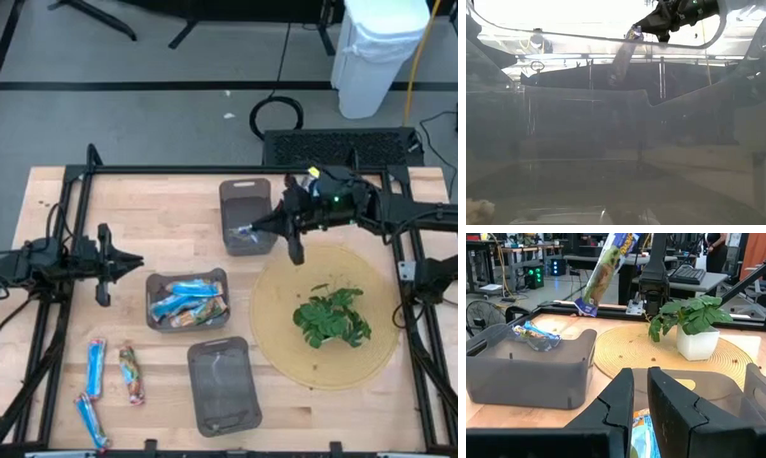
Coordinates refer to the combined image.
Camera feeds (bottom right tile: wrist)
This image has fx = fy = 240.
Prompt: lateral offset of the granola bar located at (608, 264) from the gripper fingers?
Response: left 2.1 centimetres

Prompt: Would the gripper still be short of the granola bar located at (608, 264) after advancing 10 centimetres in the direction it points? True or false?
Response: true

